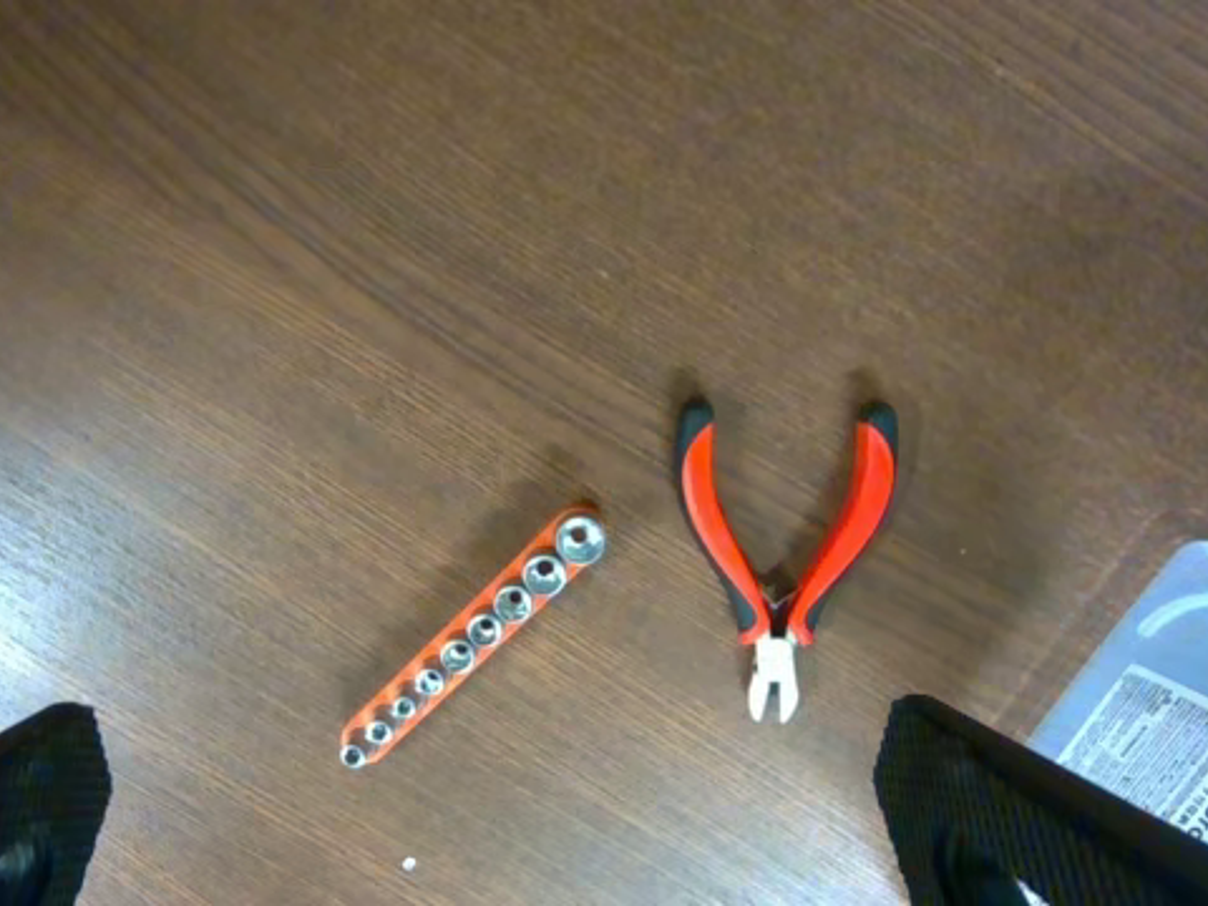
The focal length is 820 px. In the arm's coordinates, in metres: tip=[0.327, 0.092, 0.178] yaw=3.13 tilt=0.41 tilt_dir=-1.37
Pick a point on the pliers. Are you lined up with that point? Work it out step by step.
Pliers: pixel (773, 620)
Spot straight below the gripper: (544, 523)
Error right in the picture: about 0.076 m
Error up in the picture: about -0.030 m
Picture right, in the arm's axes = (cos(yaw), sin(yaw)) = (cos(3.13), sin(3.13)) = (-1.000, 0.012)
Picture up, in the arm's axes = (-sin(yaw), cos(yaw)) = (-0.012, -1.000)
Move = error right * picture right + error up * picture up = 0.076 * (-1.000, 0.012) + (-0.030) * (-0.012, -1.000) = (-0.076, 0.031) m
New position = tip + move = (0.327, 0.092) + (-0.076, 0.031) = (0.251, 0.123) m
Length of the move = sqrt((-0.076)^2 + 0.031^2) = 0.082 m
Lined up (within 0.02 m)? 0.082 >= 0.02, so no
